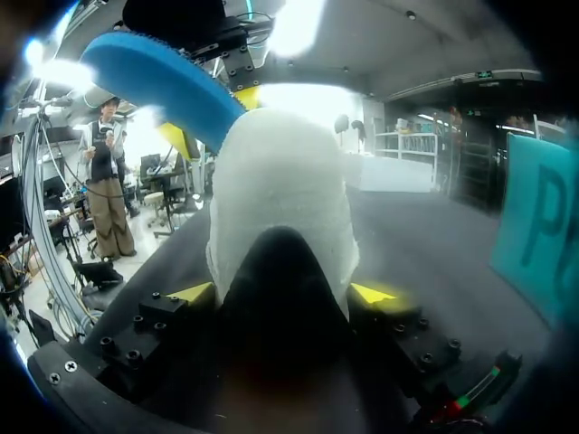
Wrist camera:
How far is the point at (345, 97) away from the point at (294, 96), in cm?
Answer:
143.2 centimetres
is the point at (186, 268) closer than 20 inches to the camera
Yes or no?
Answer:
Yes
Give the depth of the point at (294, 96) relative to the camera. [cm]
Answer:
409.4 centimetres
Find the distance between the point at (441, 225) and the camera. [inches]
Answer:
9.5 inches
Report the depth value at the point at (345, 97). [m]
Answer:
4.254 metres
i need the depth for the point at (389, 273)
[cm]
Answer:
14.9 centimetres
